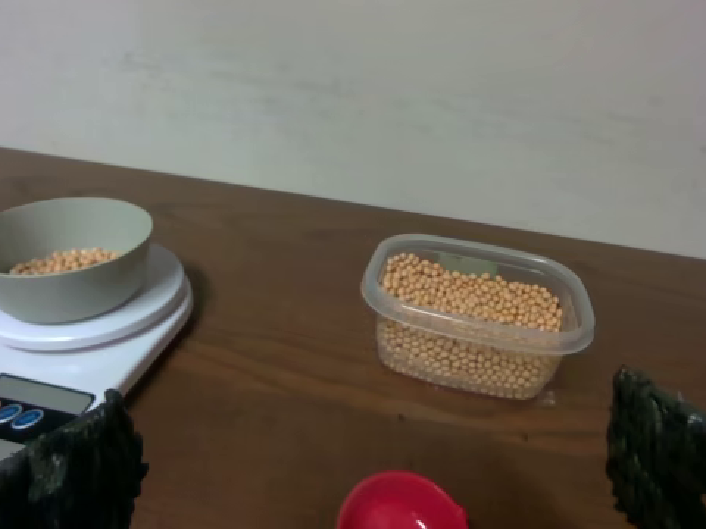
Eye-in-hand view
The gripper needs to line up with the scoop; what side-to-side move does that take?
Measured sideways from the fingers, the position of the scoop is 2 cm to the right.
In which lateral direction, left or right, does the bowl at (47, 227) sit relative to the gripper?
With the gripper as reference, the bowl at (47, 227) sits to the left.
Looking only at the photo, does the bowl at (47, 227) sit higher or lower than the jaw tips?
The bowl at (47, 227) is higher in the photo.
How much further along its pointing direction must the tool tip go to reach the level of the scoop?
To be level with the scoop, the gripper must still advance 10 cm.
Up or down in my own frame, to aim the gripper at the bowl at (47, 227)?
In gripper coordinates, pointing straight at the bowl at (47, 227) requires the gripper to move down.
